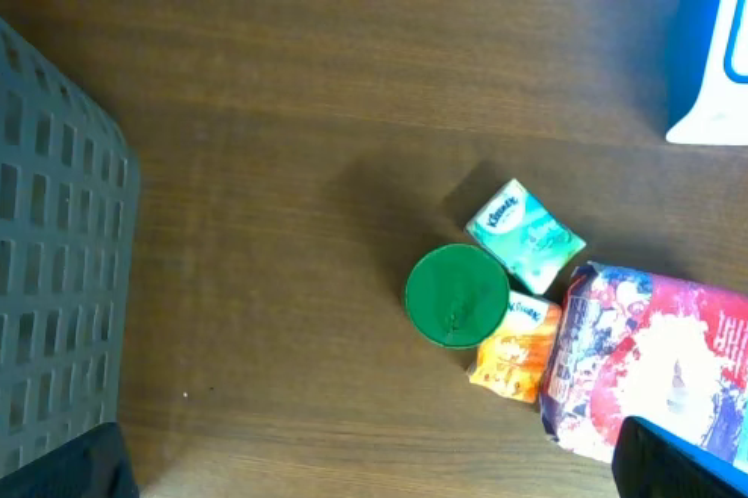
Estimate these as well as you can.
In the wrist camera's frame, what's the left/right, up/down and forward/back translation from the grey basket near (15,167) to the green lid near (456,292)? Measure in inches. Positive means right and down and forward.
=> 9.2, 2.6, 2.4
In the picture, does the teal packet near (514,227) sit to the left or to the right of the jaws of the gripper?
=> right
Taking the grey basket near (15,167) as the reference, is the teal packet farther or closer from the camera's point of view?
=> farther
